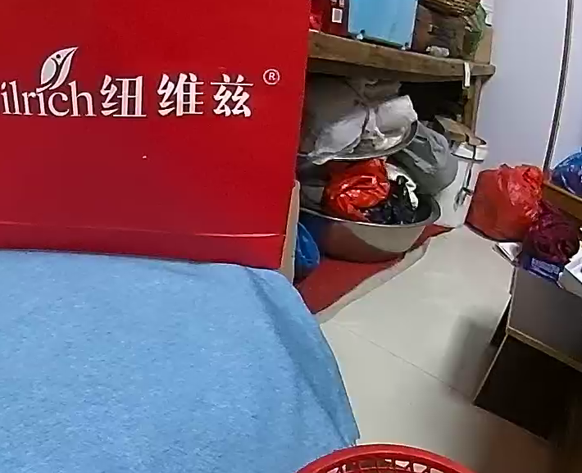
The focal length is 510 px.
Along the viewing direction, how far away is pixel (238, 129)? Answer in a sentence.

Looking through the camera, pixel (238, 129) is about 0.43 m away.

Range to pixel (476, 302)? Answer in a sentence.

Pixel (476, 302) has a depth from the camera of 1.44 m.

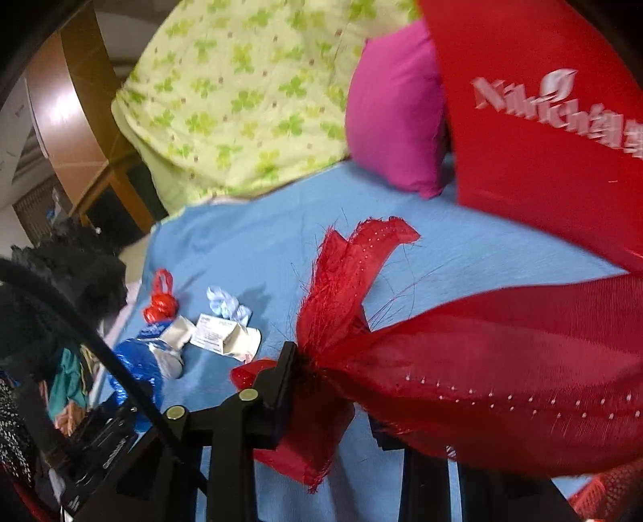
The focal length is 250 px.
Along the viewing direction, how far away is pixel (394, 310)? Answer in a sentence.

Looking through the camera, pixel (394, 310) is about 0.23 m away.

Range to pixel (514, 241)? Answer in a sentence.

Pixel (514, 241) has a depth from the camera of 0.23 m.

